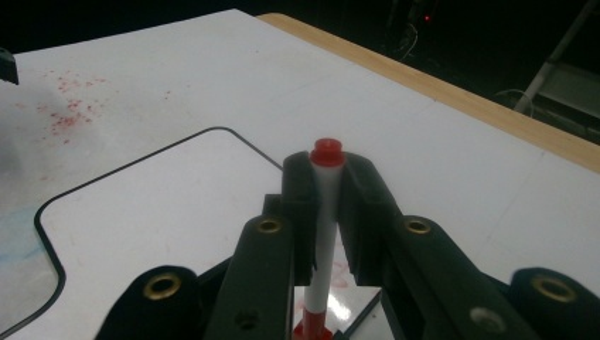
What depth would a depth sensor at the camera report for the point at <561, 245>?
22.3 cm.
I'd like the distance from the camera to the point at <377, 27>.
157.8 cm.
Find the distance between the point at <33, 190> and the camera.
22.7 cm.
What's the distance from my viewpoint to the point at <176, 197>?
22.8 cm.
Give the depth of the point at <23, 165> relative to the camera.
24.5 cm.
